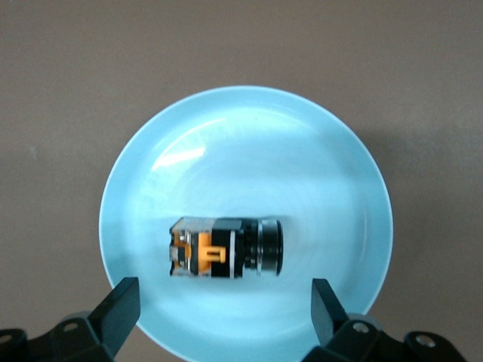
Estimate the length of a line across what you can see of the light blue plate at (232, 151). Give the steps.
Real size ≈ 18.3 cm
Edge pixels: (99, 223), (392, 223)
Size in pixels = 392 - 99 = 293 px
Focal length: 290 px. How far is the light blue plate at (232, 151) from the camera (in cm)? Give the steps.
Distance = focal length * real size / size in pixels = 290 * 18.3 / 293 = 18.1 cm
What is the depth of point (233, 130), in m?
0.188
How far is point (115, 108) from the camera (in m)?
0.197
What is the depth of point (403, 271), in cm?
20.2
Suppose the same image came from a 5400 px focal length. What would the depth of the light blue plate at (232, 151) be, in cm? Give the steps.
Distance = focal length * real size / size in pixels = 5400 * 18.3 / 293 = 337.3 cm
